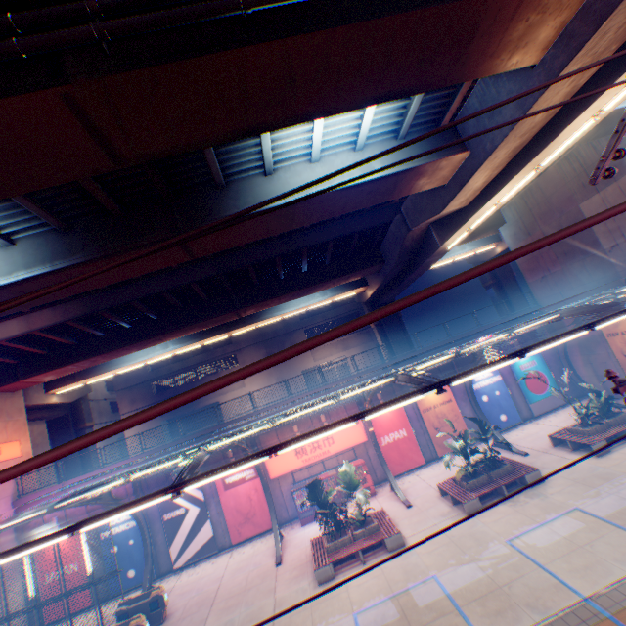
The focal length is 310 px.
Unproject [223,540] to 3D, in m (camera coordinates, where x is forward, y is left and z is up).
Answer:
(19.00, 5.43, -13.80)

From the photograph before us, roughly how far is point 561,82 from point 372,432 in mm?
17837

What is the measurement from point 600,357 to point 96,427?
50412mm

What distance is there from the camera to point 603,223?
17.8 m

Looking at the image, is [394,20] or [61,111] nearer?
[61,111]

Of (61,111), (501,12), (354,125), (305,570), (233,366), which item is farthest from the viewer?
(233,366)

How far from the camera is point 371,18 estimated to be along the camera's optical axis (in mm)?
6098

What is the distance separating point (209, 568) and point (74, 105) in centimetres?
2157

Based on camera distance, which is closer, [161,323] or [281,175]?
[281,175]

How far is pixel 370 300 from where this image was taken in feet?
108

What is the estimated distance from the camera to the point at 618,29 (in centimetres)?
746

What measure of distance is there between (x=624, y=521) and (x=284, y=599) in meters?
12.6

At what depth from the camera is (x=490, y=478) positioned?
14.8 metres

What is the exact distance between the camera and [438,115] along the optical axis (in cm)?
1188

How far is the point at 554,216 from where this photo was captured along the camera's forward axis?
20.4 metres

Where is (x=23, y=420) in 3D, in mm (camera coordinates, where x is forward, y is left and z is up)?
(21406, 19767, -7325)

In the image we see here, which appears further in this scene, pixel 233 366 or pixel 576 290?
pixel 233 366

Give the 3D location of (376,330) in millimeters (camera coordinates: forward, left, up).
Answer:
(32531, -6557, -1779)

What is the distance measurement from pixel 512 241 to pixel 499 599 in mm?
22871

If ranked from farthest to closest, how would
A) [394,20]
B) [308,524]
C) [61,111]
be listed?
[308,524] → [394,20] → [61,111]

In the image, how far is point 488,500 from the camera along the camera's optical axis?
14.3 m

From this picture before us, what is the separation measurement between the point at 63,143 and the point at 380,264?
64.3ft

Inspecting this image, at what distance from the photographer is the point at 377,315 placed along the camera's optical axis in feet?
3.66
